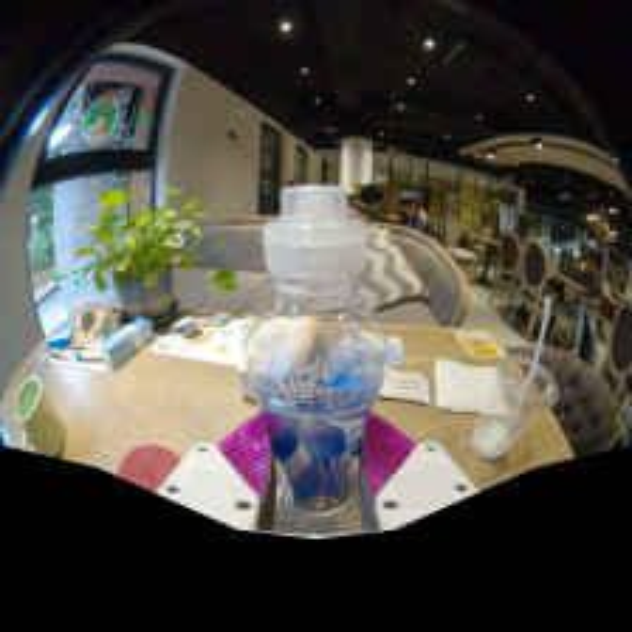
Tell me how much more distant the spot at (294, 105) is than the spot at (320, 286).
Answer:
Around 9.8 ft.
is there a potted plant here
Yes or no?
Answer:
Yes.
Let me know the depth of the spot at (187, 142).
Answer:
Around 4.8 ft.
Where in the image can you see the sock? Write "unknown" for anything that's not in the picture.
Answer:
unknown
